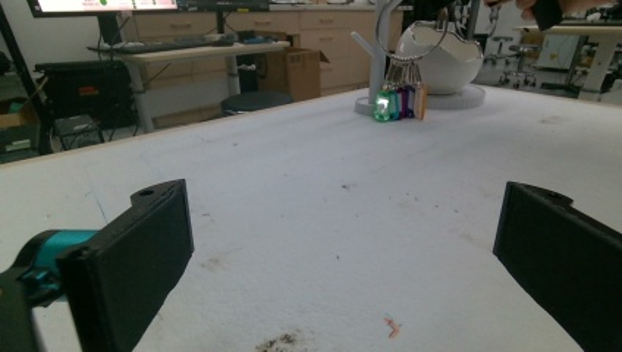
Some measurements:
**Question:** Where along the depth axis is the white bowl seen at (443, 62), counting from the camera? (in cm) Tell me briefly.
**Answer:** 46.7 cm or so.

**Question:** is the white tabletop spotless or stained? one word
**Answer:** Stained

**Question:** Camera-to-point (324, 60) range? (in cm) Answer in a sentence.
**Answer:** Point (324, 60) sits about 271.7 cm away.

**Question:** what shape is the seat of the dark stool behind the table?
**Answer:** round and flat

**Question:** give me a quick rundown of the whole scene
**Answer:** Two black gripper jaws are open over a mostly bare white tabletop with some dirt marks on it. At the far side there's a white bowl-like object and a ring with colorful tags hanging from it. Behind the table is a room with a desk, a keyboard, a monitor, drawers and a cardboard box.

